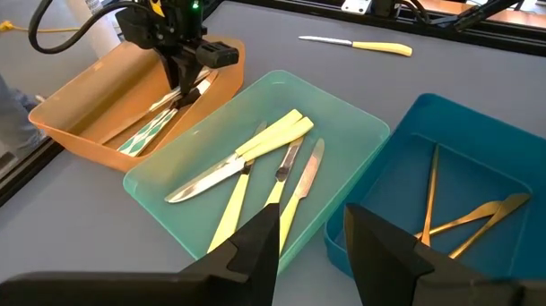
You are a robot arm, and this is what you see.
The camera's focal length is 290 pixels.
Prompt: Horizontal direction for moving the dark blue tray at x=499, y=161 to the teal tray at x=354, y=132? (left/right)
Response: left

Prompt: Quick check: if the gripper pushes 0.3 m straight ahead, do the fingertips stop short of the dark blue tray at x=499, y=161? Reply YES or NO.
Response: NO

